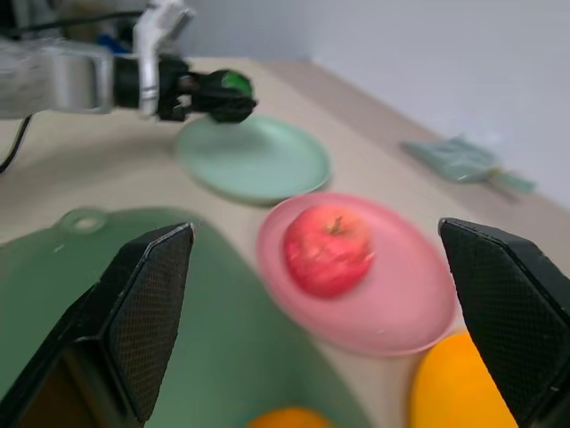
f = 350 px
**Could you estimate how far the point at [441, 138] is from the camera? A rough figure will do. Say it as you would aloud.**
sixty-six centimetres

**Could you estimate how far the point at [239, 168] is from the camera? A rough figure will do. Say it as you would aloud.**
forty-three centimetres

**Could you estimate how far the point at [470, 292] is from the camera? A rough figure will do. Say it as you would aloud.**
eight centimetres

